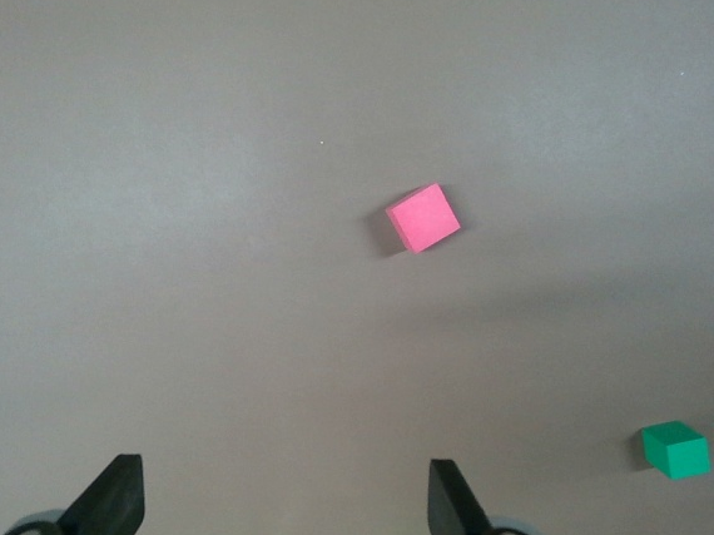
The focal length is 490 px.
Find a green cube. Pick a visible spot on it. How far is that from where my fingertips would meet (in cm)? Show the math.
Where the fingertips would meet: pixel (286, 485), depth: about 16.4 cm
Green cube: pixel (677, 447), depth: about 61.0 cm
Forward = object depth - fingertip depth = 61.0 - 16.4 = 44.6 cm
Right of the fingertips: about 46.7 cm
Down from the fingertips: about 12.2 cm
Distance = sqrt(forward^2 + right^2 + down^2) = sqrt(44.6^2 + 46.7^2 + 12.2^2) = 65.7 cm
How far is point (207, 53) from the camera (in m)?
0.582
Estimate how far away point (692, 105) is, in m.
0.579
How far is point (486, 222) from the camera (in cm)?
61.2
